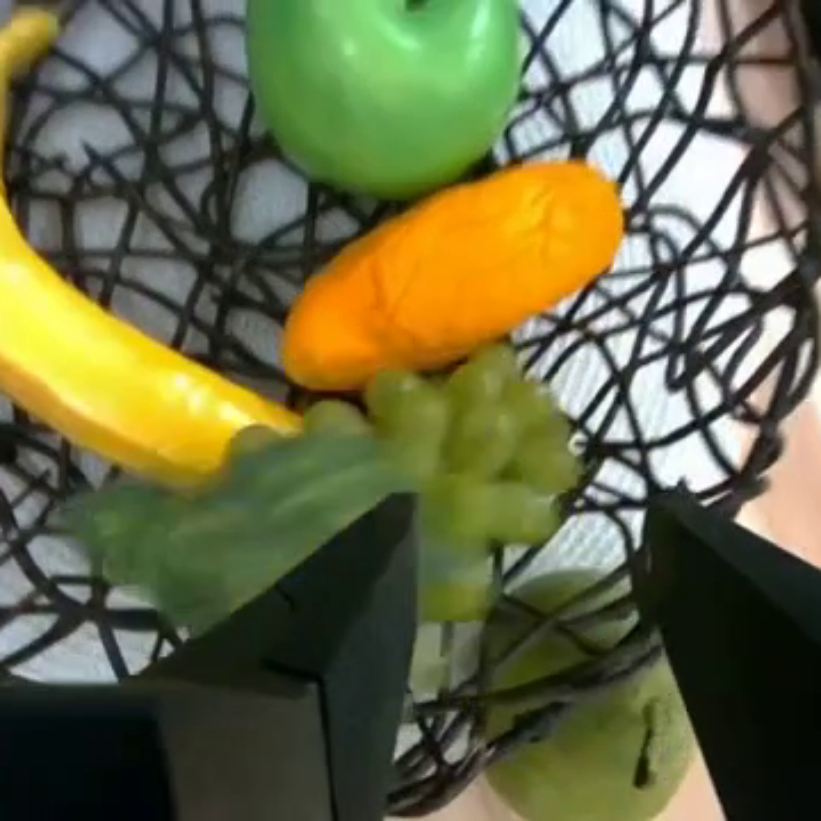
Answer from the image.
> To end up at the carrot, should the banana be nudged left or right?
Right.
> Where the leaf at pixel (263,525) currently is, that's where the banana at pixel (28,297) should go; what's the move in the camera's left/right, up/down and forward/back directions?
Right 72 millimeters, down 55 millimeters, back 32 millimeters.
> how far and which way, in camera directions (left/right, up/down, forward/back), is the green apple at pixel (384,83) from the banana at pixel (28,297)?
Right 95 millimeters, up 56 millimeters, back 1 millimeter.
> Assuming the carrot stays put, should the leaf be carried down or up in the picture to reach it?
Up.
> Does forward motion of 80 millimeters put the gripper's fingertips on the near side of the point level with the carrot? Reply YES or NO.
YES.
